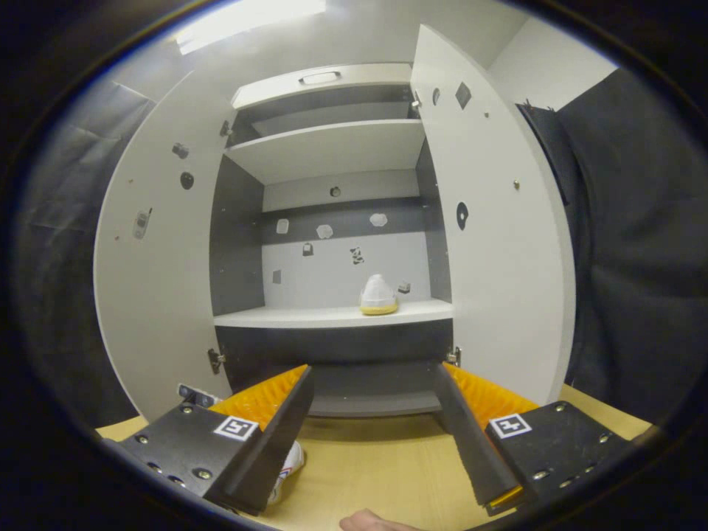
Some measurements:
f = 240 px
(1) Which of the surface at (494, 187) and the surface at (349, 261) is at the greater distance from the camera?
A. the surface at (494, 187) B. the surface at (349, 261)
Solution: B
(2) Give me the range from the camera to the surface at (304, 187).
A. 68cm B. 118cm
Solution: A
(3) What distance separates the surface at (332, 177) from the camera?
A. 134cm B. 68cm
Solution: B
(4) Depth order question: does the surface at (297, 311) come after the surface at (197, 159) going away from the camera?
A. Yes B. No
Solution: A
